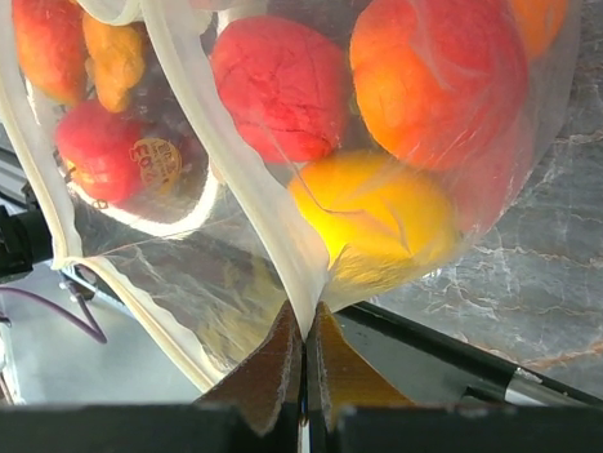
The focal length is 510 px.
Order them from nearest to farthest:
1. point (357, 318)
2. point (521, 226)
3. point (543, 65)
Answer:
point (543, 65), point (521, 226), point (357, 318)

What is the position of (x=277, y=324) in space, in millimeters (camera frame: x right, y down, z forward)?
(-6, 23, 118)

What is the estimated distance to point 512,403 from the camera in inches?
13.16

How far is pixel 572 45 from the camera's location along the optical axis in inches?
10.35

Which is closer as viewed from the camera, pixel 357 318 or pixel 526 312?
pixel 526 312

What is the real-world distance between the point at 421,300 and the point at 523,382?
0.086m

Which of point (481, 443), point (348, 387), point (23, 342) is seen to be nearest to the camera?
point (481, 443)

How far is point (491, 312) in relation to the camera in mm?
328

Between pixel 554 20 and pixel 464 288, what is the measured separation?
0.169 metres

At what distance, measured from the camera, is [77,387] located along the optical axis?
76.7cm

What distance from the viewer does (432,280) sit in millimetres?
348

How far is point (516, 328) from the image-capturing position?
1.052ft

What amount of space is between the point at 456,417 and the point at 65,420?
0.026 meters

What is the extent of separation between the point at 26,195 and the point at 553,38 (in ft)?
2.195

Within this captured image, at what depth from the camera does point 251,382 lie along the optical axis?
8.5cm

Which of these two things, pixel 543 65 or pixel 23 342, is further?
pixel 23 342

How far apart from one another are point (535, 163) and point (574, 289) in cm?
7.9

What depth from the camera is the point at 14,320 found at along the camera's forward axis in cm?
85.5

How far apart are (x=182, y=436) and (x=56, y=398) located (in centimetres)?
93.7

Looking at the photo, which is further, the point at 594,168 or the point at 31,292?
the point at 31,292

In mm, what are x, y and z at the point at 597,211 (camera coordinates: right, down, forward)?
(165, -9, 275)

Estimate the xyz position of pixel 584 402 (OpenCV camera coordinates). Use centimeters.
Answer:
(17.8, 11.0, 30.7)

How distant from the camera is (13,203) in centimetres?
72.9
